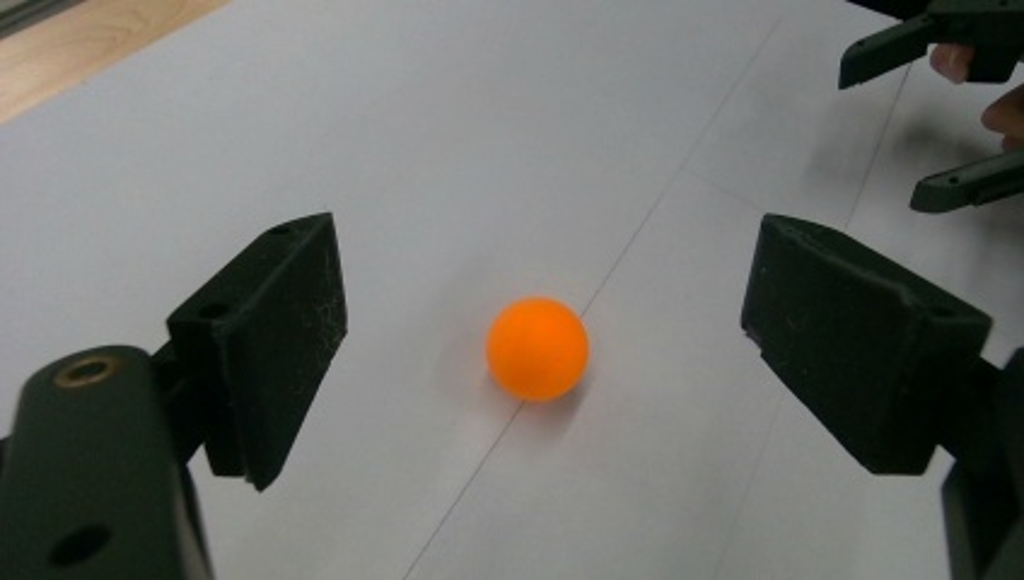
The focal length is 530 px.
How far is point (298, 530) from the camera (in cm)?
18.4
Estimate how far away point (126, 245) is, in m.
0.238
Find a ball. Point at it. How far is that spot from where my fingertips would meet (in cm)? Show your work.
Where the fingertips would meet: at (534, 267), depth ≈ 10.8 cm
Ball: at (539, 351), depth ≈ 19.1 cm
Forward = object depth - fingertip depth = 19.1 - 10.8 = 8.3 cm
Right of the fingertips ≈ 0.5 cm
Down from the fingertips ≈ 2.7 cm
Straight-line distance = sqrt(forward^2 + right^2 + down^2) = sqrt(8.3^2 + 0.5^2 + 2.7^2) = 8.7 cm
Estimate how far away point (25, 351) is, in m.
0.209
